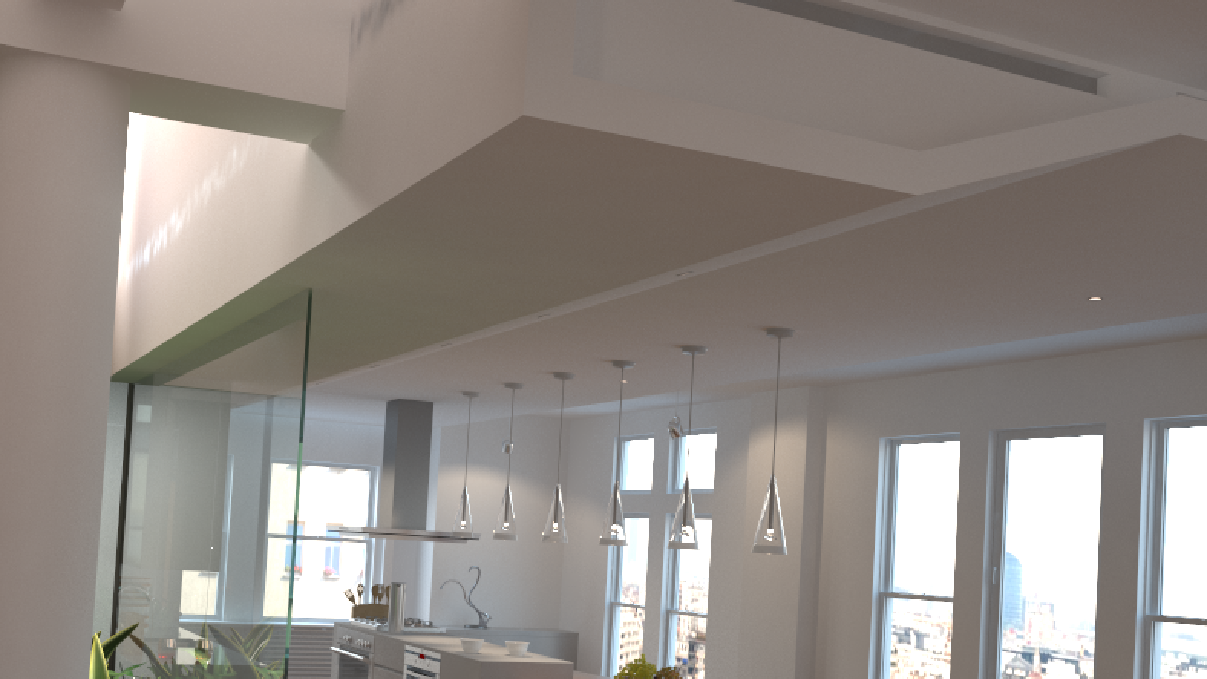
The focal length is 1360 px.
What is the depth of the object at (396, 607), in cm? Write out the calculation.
Opposite edges: (397, 581), (395, 633)
True size ≈ 36.3 cm
Size in the image = sqrt((397 - 395)^2 + (633 - 581)^2) = 52 px
Depth = focal length * true size / size in the image = 1360 * 36.3 / 52 = 949.4 cm
